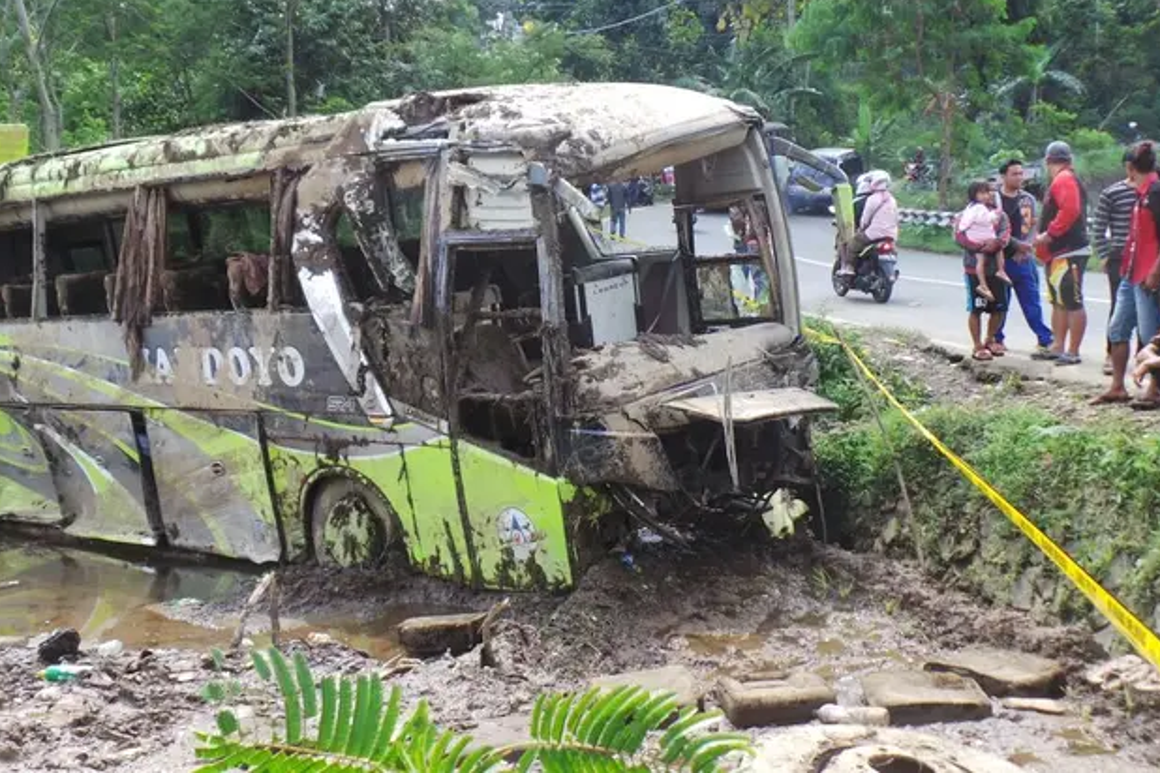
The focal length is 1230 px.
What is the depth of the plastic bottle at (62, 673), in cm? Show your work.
Endpoints: (38, 673), (92, 673)
True span ≈ 25.2 cm
Span in the image = 92 - 38 = 54 px
Distance = focal length × true span / span in the image = 1230 × 25.2 / 54 = 574.0 cm
